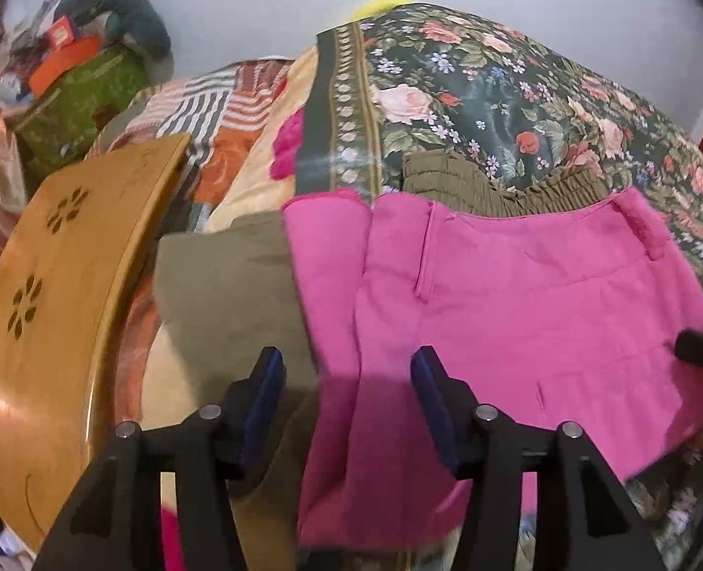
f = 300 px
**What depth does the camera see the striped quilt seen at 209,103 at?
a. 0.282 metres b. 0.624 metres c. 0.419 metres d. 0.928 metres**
c

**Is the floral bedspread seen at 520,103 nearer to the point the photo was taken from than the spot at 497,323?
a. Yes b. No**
b

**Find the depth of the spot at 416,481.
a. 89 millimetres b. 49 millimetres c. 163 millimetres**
a

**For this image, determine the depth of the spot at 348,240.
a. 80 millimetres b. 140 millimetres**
b

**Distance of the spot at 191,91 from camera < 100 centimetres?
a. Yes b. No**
a

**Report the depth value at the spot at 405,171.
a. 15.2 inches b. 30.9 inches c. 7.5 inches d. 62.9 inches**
c

